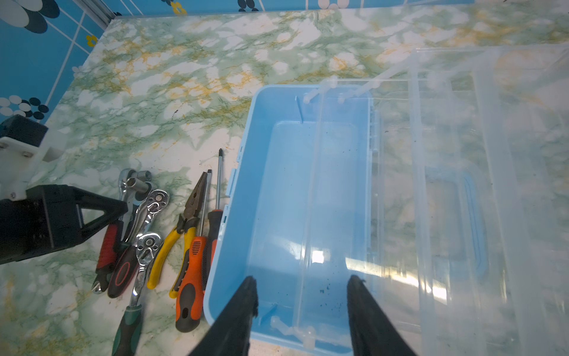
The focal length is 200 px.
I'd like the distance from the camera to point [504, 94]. 29 centimeters
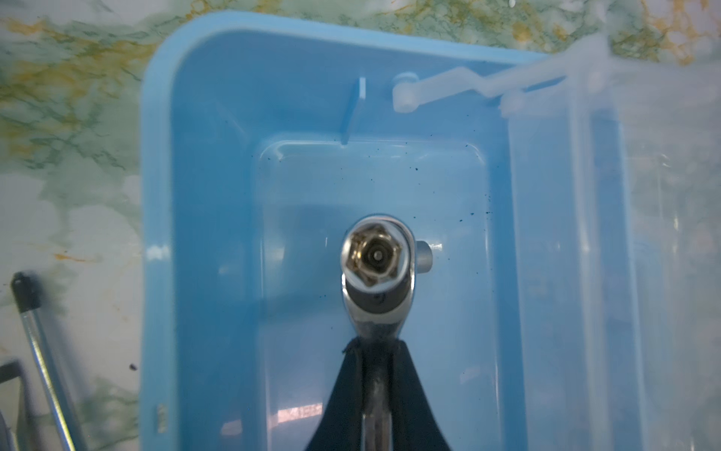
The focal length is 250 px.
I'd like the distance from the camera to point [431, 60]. 8 centimeters
